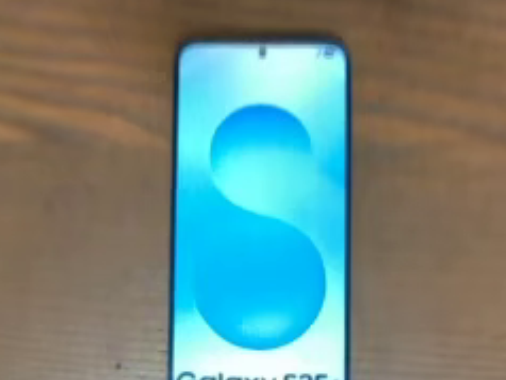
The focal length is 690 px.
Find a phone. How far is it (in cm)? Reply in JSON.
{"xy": [258, 351], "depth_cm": 28.5}
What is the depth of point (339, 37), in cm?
30.2
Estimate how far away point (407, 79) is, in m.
0.301
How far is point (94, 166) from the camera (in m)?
0.299
